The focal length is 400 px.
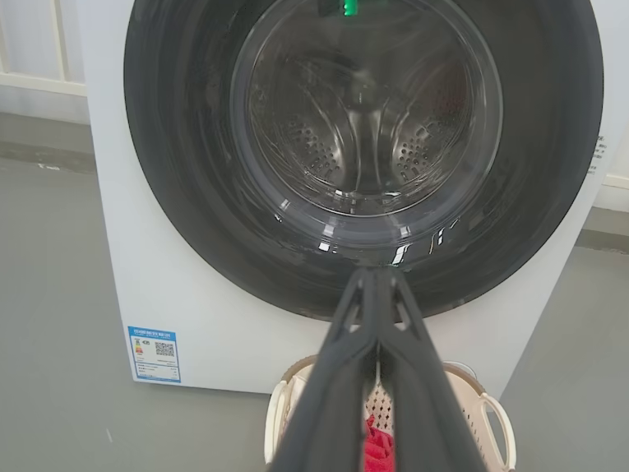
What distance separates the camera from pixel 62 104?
133.7 centimetres

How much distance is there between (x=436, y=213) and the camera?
19.09 inches

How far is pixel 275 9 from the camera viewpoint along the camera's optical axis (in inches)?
15.09

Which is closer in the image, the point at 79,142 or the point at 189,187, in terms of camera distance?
the point at 189,187

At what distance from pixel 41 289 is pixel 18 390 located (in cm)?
24.7

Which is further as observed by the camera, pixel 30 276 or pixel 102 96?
pixel 30 276

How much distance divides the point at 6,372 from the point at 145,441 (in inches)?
10.47

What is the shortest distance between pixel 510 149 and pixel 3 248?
1.033m

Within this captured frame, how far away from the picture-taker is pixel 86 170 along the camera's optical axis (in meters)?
1.260

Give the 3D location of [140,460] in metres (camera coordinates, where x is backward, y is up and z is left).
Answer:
(-0.581, -0.300, 0.229)

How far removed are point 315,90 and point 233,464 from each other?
1.656 feet

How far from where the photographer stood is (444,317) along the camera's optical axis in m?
0.541

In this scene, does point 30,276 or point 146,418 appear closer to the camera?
point 146,418

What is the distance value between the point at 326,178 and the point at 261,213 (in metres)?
0.091

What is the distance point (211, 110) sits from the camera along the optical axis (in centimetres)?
43.2

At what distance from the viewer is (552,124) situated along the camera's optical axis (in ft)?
1.196

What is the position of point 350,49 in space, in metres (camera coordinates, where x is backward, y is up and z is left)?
(-0.414, 0.199, -0.039)

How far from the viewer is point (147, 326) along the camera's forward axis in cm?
59.8

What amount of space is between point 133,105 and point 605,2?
476 mm

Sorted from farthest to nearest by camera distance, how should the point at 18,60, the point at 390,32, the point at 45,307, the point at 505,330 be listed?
the point at 18,60 → the point at 45,307 → the point at 505,330 → the point at 390,32

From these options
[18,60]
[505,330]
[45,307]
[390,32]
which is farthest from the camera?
[18,60]

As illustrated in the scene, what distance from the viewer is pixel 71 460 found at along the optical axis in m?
0.577

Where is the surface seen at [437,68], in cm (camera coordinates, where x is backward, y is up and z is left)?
(-40.3, 17.9, -13.2)
